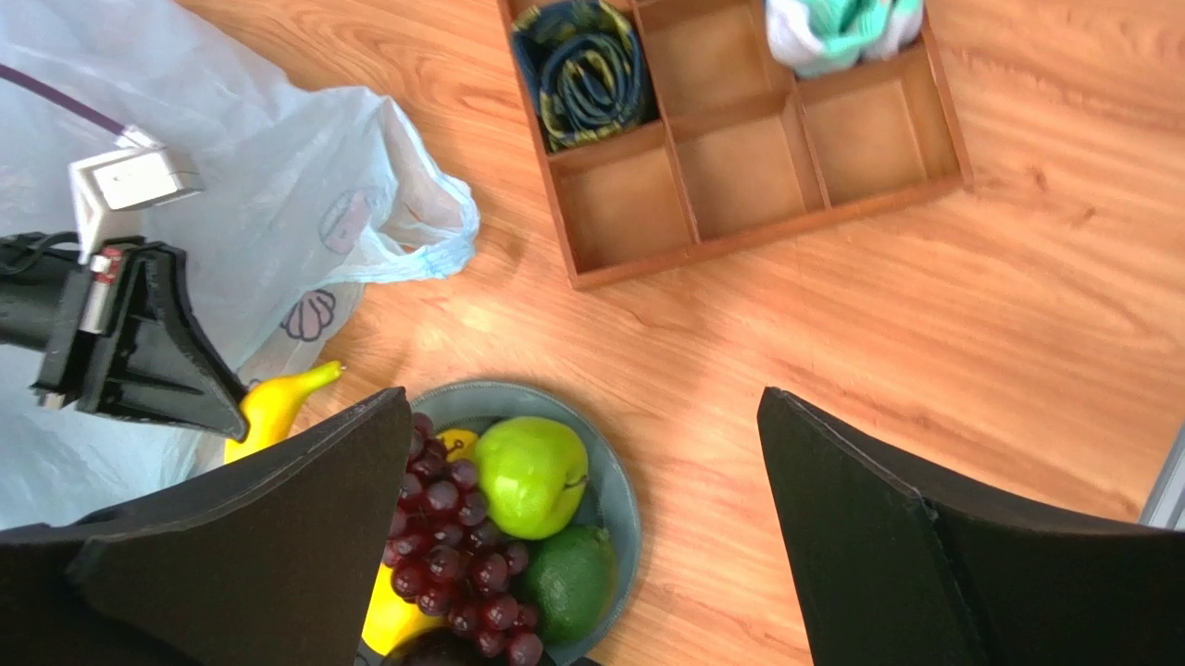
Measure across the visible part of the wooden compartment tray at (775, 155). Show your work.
Actual span ~ 25.8 cm
Edge pixels: (539, 160), (937, 57)
Span in pixels = sqrt((937 - 539)**2 + (160 - 57)**2) = 411 px
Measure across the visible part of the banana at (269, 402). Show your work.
Actual span ~ 3.2 cm
Edge pixels: (254, 388), (292, 422)
Span in pixels = sqrt((292 - 254)**2 + (422 - 388)**2) = 51 px
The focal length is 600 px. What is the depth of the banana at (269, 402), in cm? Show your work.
Depth = focal length * actual span / span in pixels = 600 * 3.2 / 51 = 37.6 cm
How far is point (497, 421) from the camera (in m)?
0.44
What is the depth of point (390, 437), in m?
0.14
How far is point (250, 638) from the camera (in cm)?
8.0
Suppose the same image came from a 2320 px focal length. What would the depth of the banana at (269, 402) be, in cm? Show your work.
Depth = focal length * actual span / span in pixels = 2320 * 3.2 / 51 = 145.6 cm
